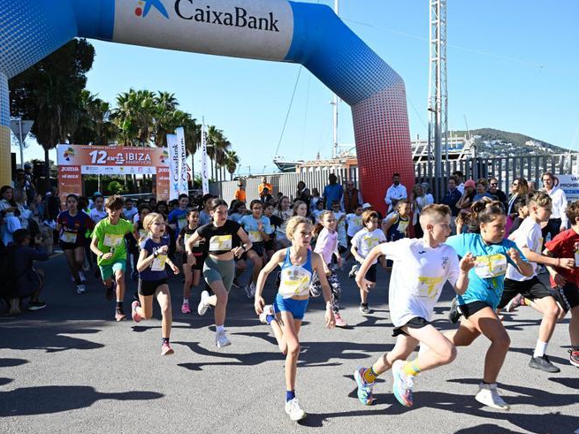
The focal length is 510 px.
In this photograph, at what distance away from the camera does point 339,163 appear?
3139 cm

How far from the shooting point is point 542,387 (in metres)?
4.51

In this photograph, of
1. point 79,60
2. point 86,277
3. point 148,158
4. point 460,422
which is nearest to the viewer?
point 460,422

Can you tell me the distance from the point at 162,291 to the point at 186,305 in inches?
76.8

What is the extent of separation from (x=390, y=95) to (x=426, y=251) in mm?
10643

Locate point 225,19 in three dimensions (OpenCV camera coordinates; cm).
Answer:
(-158, -491, 1276)

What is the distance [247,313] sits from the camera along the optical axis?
7774mm

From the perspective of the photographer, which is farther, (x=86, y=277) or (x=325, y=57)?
(x=325, y=57)

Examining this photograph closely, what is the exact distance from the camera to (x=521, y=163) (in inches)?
531

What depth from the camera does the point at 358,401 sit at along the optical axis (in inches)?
170

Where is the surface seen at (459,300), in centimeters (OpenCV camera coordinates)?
(147, 72, 442)

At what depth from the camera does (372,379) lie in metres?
4.24

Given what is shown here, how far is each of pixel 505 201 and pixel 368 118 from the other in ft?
13.9

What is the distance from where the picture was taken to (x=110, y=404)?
14.4 feet

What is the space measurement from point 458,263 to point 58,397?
3.67 metres

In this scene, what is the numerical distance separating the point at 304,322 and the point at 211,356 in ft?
5.61

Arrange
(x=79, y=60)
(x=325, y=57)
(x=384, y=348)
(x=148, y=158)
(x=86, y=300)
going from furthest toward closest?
1. (x=79, y=60)
2. (x=148, y=158)
3. (x=325, y=57)
4. (x=86, y=300)
5. (x=384, y=348)

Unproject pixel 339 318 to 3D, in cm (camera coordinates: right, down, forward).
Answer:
(67, 138, 693)

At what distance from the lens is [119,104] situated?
4527cm

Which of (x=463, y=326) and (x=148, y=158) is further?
(x=148, y=158)

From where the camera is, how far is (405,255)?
13.8ft

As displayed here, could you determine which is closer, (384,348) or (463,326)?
(463,326)

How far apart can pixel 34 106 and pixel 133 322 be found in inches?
1085
